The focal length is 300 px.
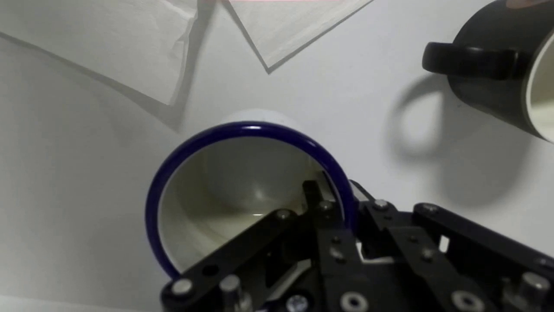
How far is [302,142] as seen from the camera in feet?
0.440

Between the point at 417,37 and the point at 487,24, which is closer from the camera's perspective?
the point at 487,24

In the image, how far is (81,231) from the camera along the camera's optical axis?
0.322 m

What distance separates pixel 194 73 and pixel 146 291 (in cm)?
27.2

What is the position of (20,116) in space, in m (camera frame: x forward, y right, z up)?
(0.269, -0.228, 0.036)

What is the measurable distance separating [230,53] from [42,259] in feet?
1.052

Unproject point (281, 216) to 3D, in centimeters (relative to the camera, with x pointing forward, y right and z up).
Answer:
(12.1, 0.4, -2.5)

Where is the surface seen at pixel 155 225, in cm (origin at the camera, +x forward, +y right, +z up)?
(15.0, -5.9, -3.5)

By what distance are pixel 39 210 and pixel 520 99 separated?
0.422 meters

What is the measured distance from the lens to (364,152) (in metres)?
0.277

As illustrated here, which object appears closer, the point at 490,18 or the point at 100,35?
the point at 490,18

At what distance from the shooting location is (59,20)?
0.768 ft

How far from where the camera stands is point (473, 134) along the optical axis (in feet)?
0.881

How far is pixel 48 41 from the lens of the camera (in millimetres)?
241

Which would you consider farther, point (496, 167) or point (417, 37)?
point (496, 167)

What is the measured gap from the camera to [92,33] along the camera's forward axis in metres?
0.236

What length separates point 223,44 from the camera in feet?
0.787

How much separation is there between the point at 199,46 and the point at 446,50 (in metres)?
0.177

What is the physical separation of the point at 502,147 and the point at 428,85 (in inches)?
3.86

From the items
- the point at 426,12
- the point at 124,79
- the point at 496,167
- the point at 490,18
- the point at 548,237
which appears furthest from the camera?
the point at 548,237

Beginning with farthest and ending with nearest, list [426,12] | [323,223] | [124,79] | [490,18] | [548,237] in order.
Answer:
[548,237], [124,79], [426,12], [490,18], [323,223]

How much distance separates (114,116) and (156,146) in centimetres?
4.3

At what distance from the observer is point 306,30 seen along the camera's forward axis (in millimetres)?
233
